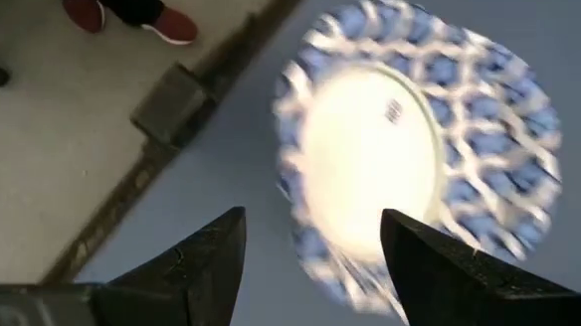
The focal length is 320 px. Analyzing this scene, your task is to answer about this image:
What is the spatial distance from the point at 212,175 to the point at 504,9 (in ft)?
0.94

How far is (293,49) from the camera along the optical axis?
0.863 feet

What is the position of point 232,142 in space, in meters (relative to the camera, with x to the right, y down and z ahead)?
(-0.046, -0.016, 0.252)

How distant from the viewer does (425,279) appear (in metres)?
0.08

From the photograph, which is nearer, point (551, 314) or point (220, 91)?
point (551, 314)

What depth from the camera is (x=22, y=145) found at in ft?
2.82

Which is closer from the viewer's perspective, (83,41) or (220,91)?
(220,91)

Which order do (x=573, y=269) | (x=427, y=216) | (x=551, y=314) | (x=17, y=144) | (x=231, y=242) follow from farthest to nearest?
(x=17, y=144) → (x=573, y=269) → (x=427, y=216) → (x=231, y=242) → (x=551, y=314)

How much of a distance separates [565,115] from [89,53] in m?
1.04

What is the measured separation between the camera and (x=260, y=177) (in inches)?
9.94

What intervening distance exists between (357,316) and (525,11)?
0.970ft

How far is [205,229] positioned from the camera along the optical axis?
0.279 feet

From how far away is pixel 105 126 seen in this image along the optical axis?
2.885 ft

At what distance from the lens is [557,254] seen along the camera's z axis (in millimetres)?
272

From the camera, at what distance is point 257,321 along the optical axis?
0.801 feet

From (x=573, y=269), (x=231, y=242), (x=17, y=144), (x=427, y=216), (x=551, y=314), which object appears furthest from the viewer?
(x=17, y=144)

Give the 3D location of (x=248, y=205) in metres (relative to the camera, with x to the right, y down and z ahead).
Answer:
(-0.033, 0.033, 0.250)

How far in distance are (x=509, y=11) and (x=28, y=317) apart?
1.186 feet

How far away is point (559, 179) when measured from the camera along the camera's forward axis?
27.7cm

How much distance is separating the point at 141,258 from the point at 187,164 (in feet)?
0.26

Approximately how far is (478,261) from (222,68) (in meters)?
0.23

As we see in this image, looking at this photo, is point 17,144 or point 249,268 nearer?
point 249,268

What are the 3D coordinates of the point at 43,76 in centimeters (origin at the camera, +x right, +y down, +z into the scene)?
(-68.8, -24.2, 87.2)
